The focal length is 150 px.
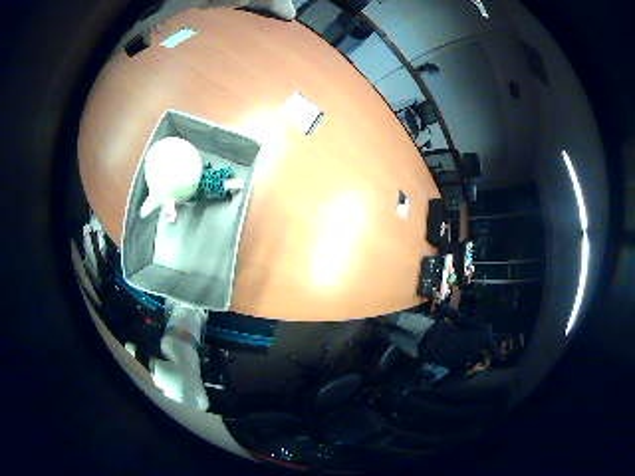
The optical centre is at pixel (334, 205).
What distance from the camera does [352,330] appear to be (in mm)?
1470

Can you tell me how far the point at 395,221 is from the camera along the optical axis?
2.824 ft

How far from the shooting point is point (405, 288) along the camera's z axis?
0.90 m

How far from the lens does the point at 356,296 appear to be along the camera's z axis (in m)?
0.60

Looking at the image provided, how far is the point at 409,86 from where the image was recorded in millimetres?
2006

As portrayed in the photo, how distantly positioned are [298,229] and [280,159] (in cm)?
23.4

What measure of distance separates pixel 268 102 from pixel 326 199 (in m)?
0.42

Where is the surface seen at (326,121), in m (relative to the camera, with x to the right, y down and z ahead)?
(-0.035, -0.345, 0.592)

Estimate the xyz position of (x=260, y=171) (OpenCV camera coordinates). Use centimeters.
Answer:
(-22.1, -9.1, 41.3)

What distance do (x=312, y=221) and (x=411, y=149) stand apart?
113.6cm

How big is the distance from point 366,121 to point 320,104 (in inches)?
12.31

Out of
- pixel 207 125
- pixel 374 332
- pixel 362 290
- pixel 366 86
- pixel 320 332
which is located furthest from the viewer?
pixel 374 332

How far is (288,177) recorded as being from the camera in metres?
0.47

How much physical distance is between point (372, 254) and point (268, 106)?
77.1cm

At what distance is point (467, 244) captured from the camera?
123.2 centimetres

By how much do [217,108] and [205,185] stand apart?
28.9 cm

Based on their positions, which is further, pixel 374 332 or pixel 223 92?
pixel 374 332

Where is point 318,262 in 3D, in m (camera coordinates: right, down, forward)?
(-0.057, 0.217, 0.503)

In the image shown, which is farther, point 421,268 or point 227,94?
point 421,268

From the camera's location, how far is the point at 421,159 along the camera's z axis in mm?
1322

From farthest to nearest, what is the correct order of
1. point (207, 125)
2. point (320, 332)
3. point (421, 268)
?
point (320, 332) > point (421, 268) > point (207, 125)

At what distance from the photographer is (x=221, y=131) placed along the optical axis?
22.9 cm

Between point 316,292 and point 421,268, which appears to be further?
point 421,268
